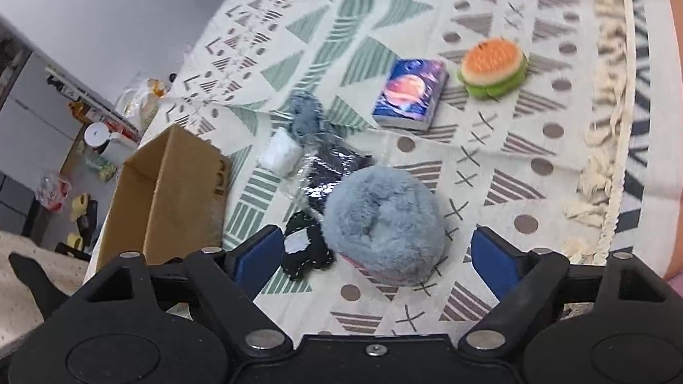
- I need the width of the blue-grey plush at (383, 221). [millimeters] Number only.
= 92
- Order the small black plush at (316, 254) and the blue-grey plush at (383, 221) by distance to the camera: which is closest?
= blue-grey plush
